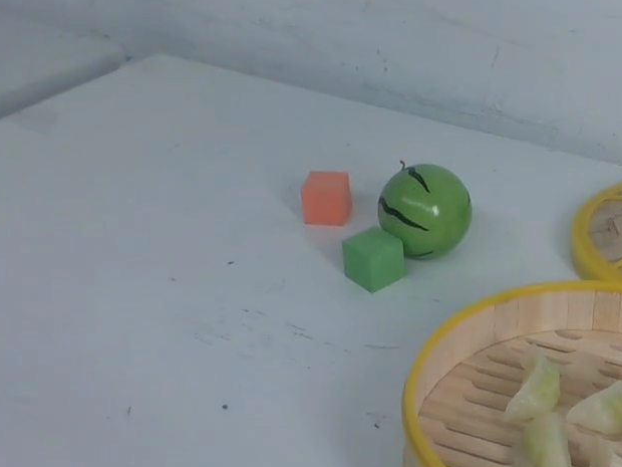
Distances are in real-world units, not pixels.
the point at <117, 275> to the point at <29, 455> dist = 20.3 cm.
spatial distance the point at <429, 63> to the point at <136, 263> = 39.2 cm.
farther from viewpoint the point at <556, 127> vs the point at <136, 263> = The point at <556, 127>.
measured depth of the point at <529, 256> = 74.0 cm.
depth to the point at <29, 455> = 60.2 cm.
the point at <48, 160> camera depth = 98.1 cm.
